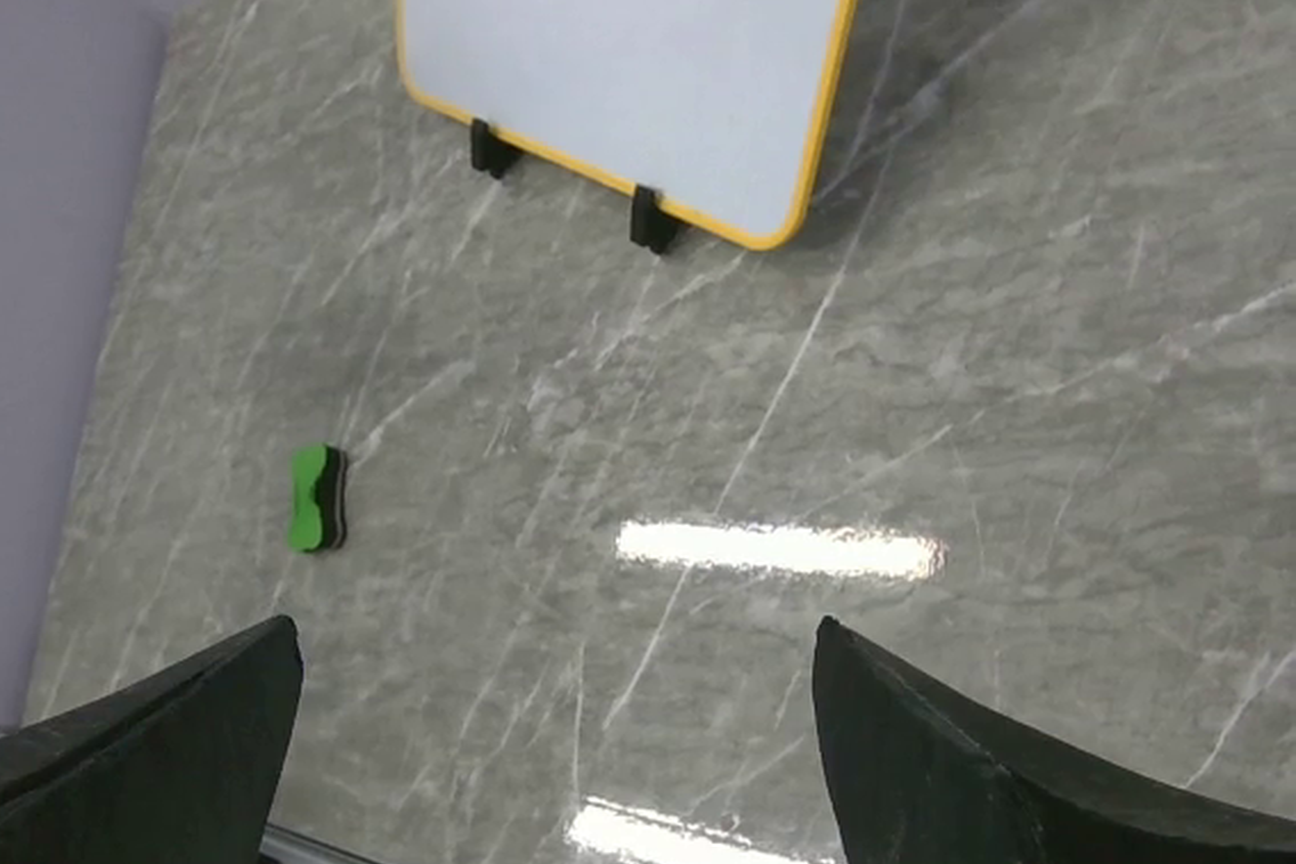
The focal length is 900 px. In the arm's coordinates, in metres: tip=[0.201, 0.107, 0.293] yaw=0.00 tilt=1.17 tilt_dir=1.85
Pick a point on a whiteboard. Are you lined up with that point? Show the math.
Whiteboard: at (624, 92)
Spot straight below the gripper: (953, 687)
Error right in the image ≈ -0.126 m
Error up in the image ≈ 0.309 m
Image right, in the arm's axes = (cos(yaw), sin(yaw)) = (cos(0.00), sin(0.00)) = (1.000, 0.000)
Image up, in the arm's axes = (-sin(yaw), cos(yaw)) = (0.000, 1.000)
Move = error right × image right + error up × image up = -0.126 × (1.000, 0.000) + 0.309 × (0.000, 1.000) = (-0.126, 0.309) m
Target = tip + move = (0.201, 0.107) + (-0.126, 0.309) = (0.075, 0.416) m
Distance to move = √((-0.126)² + 0.309²) = 0.334 m
Lined up (within 0.02 m)? 0.334 ≥ 0.02, so no
